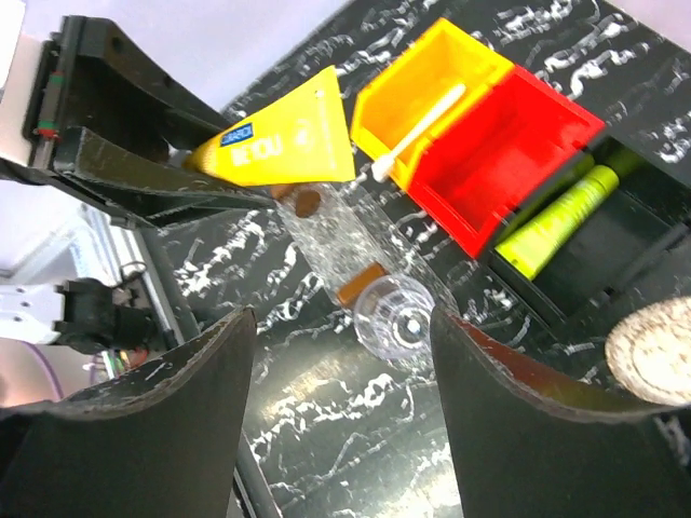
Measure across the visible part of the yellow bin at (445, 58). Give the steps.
True span: about 18.5 cm
Opposite edges: (370, 156), (472, 38)
Span in pixels = sqrt((472 - 370)^2 + (156 - 38)^2) = 156 px
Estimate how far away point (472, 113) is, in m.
0.468
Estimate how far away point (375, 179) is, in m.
0.530
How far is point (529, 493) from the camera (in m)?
0.072
